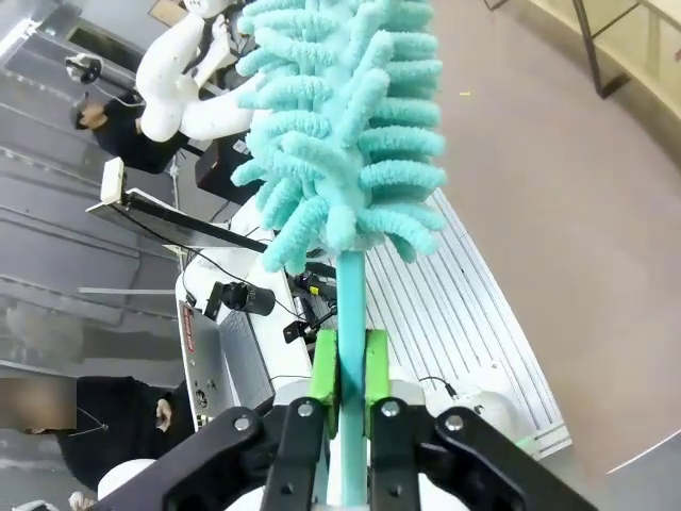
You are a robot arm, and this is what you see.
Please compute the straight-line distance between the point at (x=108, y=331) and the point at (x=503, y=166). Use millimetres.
2881 mm.

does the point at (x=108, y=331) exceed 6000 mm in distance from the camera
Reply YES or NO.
NO.

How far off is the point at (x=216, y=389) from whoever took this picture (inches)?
40.0 in.

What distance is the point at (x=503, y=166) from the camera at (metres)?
0.696 m.

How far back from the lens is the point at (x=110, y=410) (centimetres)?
131.4 cm.

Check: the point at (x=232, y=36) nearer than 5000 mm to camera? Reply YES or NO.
YES.

